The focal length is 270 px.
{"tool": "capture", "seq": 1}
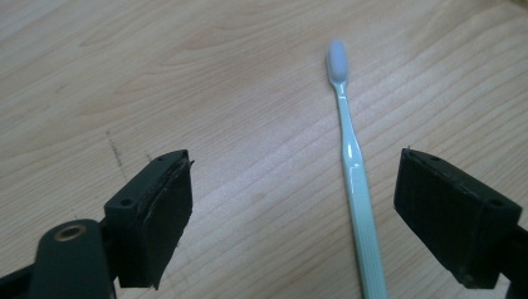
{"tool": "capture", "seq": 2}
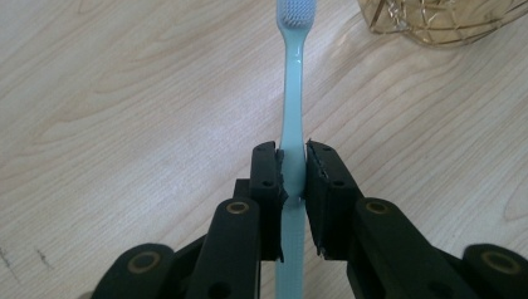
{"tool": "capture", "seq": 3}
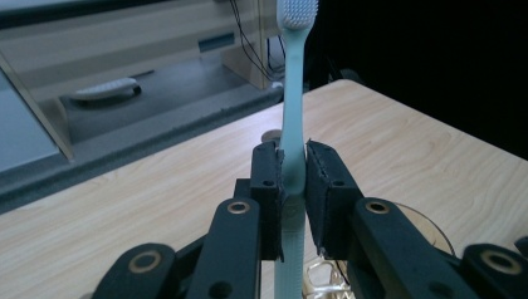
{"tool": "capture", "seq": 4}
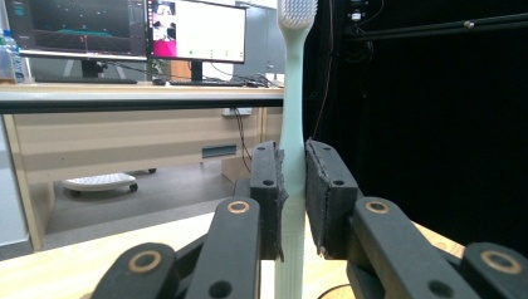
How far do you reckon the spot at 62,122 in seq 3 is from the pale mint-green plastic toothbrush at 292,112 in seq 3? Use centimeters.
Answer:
177.1cm.
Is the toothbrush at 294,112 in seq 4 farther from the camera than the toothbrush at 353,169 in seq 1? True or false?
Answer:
False.
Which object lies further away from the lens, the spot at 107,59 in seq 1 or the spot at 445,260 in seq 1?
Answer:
The spot at 107,59 in seq 1.
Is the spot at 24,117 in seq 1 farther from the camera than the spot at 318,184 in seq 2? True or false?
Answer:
True.
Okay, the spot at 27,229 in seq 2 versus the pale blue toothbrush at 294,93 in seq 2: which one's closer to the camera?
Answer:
The pale blue toothbrush at 294,93 in seq 2.
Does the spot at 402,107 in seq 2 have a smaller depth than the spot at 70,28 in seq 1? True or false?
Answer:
True.
